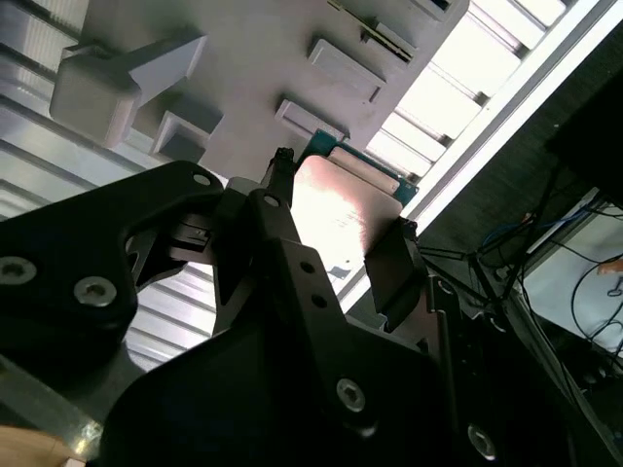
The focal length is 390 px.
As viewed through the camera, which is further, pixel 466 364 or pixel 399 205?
pixel 399 205

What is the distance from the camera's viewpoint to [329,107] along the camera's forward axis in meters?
0.29

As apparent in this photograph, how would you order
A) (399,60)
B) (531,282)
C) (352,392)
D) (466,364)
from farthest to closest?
(531,282) > (399,60) > (466,364) > (352,392)

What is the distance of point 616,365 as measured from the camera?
1612 millimetres

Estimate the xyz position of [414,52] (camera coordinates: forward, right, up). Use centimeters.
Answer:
(24.9, 6.8, 11.7)

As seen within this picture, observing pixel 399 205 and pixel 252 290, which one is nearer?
pixel 252 290

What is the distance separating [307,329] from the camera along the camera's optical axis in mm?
70

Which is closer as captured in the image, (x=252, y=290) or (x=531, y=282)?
(x=252, y=290)

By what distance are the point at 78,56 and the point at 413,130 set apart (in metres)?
0.23

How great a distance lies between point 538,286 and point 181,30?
1.40m

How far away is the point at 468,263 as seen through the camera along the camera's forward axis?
4.224ft

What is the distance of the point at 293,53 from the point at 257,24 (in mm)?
30

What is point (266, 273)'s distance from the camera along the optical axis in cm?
8.5

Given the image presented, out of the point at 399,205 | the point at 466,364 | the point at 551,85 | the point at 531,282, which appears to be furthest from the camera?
the point at 531,282

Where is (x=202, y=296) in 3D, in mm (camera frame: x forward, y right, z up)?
(414, -114, -69)

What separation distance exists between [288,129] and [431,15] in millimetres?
126

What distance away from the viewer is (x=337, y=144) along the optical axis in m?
0.13

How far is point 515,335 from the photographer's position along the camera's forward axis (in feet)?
0.36

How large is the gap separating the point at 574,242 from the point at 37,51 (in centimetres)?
139.3

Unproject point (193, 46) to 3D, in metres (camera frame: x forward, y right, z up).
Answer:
(0.256, -0.078, 0.124)

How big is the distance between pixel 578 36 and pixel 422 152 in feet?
0.42

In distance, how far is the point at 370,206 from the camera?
0.476ft

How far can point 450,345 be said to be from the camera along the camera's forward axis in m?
0.09
